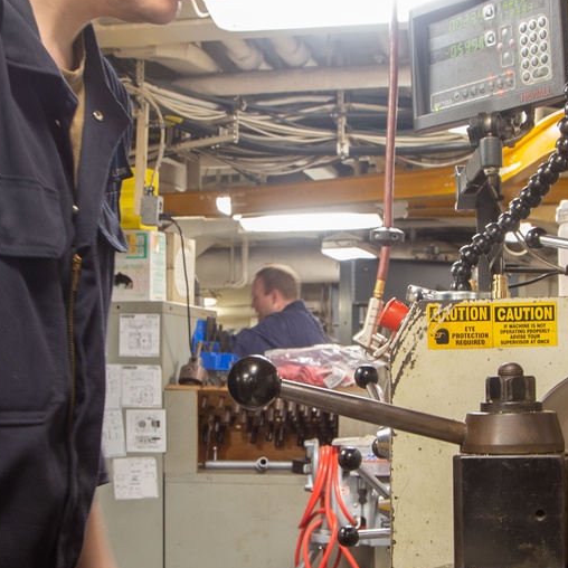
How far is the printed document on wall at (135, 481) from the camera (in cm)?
346.7
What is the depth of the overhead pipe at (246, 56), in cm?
403.5
